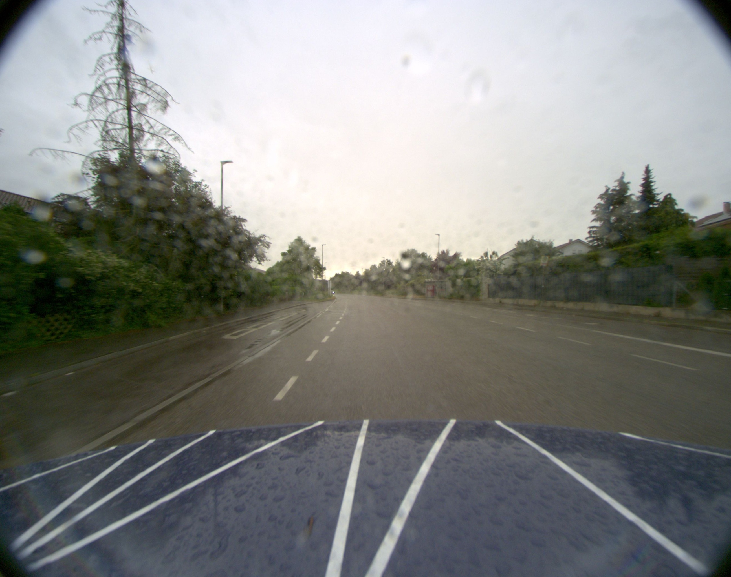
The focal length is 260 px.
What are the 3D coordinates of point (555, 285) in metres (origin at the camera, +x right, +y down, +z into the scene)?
(11.64, -0.35, 15.83)

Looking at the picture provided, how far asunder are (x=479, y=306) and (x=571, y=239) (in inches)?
2591

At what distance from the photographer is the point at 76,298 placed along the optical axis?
22.6ft

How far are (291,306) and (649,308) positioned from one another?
69.7 feet

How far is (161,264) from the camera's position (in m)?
10.6

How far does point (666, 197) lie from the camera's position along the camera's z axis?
27.0 m

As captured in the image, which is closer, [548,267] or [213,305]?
[213,305]

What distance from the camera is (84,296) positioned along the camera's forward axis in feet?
23.1

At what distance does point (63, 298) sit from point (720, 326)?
2002cm

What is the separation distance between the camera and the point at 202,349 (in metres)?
7.14

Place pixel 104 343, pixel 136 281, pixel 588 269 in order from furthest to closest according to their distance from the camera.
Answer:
pixel 588 269, pixel 136 281, pixel 104 343

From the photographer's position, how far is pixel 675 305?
9.91 metres

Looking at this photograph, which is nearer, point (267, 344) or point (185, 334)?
point (267, 344)

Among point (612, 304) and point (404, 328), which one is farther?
point (612, 304)

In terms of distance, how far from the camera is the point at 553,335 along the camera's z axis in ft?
27.6

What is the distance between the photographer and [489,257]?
2342cm

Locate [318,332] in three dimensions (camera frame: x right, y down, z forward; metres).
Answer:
(-1.94, 1.62, 10.26)

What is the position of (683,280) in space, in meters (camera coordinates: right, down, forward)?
(12.27, -0.42, 9.96)

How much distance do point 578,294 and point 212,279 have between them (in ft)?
62.5

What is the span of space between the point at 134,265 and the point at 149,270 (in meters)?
0.49

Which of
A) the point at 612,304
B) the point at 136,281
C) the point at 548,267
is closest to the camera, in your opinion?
the point at 136,281

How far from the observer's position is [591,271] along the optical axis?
43.9 feet

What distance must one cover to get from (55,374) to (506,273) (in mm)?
25220
